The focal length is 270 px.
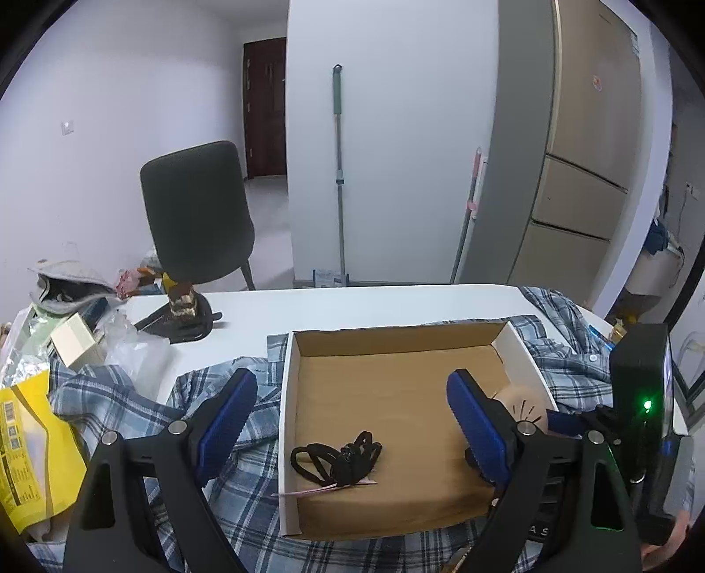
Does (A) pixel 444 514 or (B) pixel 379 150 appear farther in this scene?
(B) pixel 379 150

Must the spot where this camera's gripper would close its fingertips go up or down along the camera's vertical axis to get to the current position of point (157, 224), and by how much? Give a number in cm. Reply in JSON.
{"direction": "up", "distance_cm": 28.9}

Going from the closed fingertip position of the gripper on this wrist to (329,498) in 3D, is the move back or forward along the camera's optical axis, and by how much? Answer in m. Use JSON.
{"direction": "forward", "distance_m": 0.038}

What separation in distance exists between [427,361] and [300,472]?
17.2 centimetres

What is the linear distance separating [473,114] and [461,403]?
1.320 metres

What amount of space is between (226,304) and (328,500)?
0.285 meters

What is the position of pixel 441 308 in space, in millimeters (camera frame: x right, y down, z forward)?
(124, 16, 363)

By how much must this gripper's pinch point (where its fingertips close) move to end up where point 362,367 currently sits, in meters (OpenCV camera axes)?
(0.011, 0.036, 0.139)

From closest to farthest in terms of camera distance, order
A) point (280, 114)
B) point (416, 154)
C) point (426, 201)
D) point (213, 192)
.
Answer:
point (213, 192)
point (416, 154)
point (426, 201)
point (280, 114)

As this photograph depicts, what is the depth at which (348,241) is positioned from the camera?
138.1 cm

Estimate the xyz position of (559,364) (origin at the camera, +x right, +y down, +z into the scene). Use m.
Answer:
(0.258, 0.083, 0.256)

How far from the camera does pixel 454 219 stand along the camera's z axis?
1.282 m

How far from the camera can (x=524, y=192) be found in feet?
2.648

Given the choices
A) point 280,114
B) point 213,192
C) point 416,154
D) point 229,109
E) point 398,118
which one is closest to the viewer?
point 213,192

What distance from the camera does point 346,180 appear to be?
3.861ft

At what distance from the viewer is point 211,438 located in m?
0.066

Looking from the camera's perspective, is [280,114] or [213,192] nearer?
[213,192]

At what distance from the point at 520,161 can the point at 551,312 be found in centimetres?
77.9

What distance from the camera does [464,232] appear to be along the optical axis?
3.252 feet

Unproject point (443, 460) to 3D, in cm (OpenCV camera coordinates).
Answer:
(7.9, 14.1, 19.4)

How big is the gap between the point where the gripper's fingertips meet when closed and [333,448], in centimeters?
11.1

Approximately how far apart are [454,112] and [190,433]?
1.339 metres

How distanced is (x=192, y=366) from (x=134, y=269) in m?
1.679

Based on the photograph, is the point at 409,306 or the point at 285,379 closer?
the point at 285,379

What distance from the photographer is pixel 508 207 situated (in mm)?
938

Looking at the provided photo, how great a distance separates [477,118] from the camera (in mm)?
946

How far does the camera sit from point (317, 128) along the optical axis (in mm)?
1023
